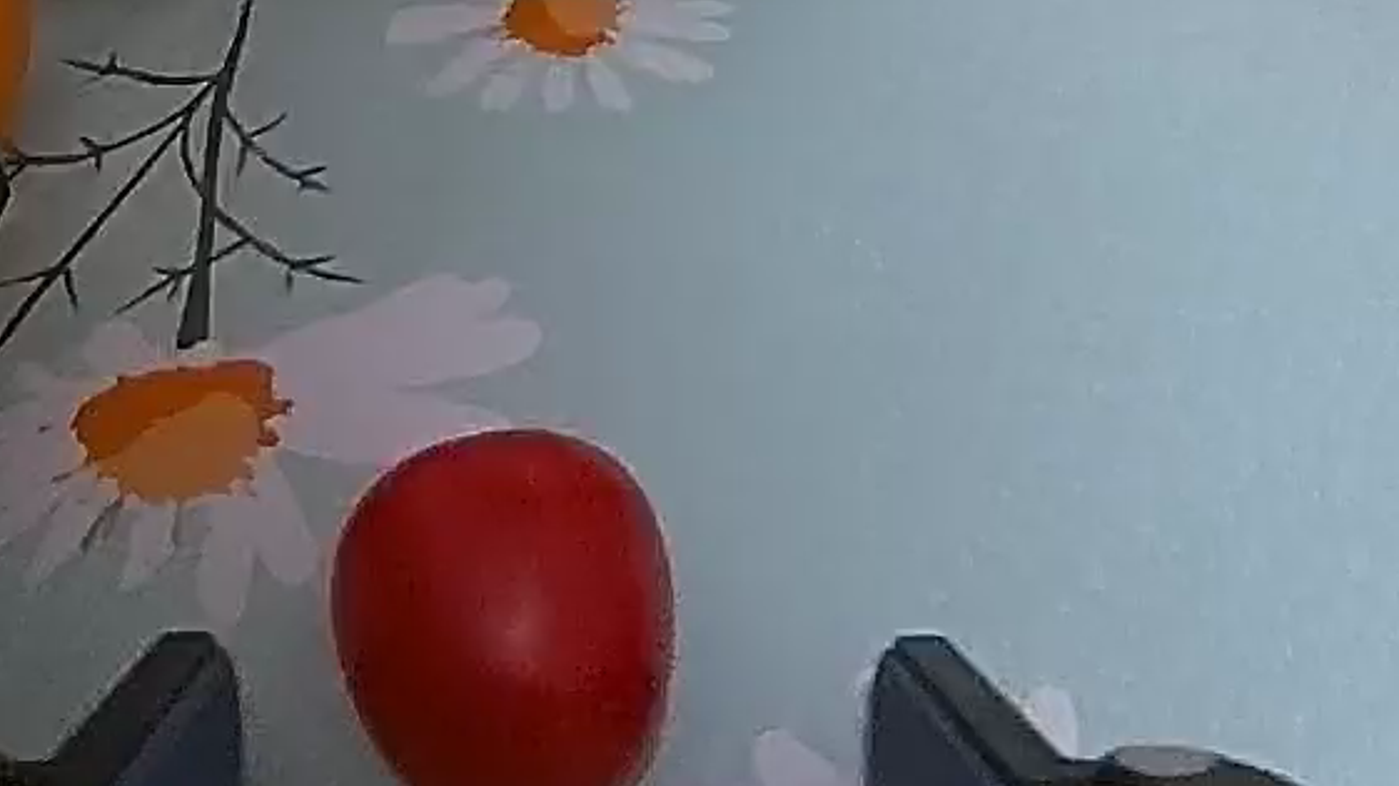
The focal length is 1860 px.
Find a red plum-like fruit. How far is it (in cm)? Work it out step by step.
Location: (502, 630)
Endpoints: (332, 637), (674, 637)
Size in pixels = 674 - 332 = 342 px
Actual size ≈ 2.9 cm
Depth = focal length * actual size / size in pixels = 1860 * 2.9 / 342 = 15.8 cm
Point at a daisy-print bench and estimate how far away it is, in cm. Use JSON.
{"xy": [1143, 250], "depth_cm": 20.4}
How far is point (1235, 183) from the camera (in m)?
0.210
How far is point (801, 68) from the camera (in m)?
0.226
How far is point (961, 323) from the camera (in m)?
0.199
